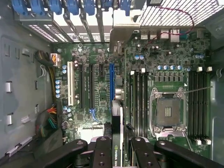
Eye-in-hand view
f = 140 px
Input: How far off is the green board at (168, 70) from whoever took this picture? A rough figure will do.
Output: Its depth is about 28 centimeters.
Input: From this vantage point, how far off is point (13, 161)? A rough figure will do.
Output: Depth: 15 centimeters.
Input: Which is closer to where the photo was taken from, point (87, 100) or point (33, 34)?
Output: Point (33, 34) is closer.
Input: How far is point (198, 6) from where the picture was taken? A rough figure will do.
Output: Estimated at 16 centimeters.
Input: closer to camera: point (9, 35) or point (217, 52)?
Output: Point (9, 35) sits closer.
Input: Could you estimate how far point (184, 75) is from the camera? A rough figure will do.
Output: The depth is 28 centimeters.
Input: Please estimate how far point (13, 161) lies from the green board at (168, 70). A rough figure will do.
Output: Around 28 centimeters.
